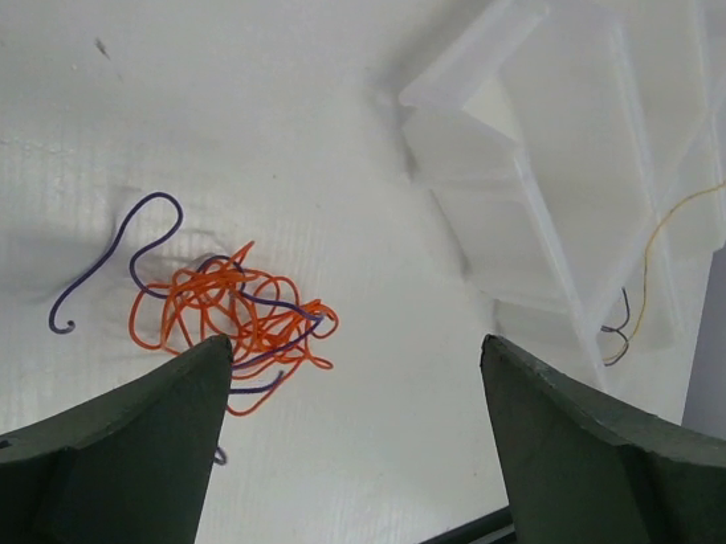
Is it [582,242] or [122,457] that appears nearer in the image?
[122,457]

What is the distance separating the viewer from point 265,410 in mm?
266

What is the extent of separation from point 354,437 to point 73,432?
24.8 centimetres

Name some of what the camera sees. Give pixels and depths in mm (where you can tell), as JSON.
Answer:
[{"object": "dark purple strand", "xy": [137, 256]}, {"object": "tray", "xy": [557, 159], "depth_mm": 376}]

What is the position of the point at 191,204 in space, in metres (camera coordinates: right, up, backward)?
(-0.075, 0.029, -0.226)

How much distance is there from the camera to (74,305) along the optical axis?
7.89 inches

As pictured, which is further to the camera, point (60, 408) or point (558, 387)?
point (60, 408)

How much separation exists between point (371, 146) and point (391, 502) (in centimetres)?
23.0

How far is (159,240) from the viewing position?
0.22m

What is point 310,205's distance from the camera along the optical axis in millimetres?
268

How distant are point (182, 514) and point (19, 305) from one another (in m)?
0.12

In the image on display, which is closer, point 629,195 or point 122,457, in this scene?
point 122,457

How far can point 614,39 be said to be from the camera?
29.8 centimetres

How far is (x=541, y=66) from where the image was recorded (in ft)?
1.08

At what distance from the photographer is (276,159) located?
251mm

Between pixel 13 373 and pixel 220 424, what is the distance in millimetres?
105

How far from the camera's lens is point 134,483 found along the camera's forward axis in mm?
86

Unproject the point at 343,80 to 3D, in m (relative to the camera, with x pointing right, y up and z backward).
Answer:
(-0.010, 0.099, -0.271)
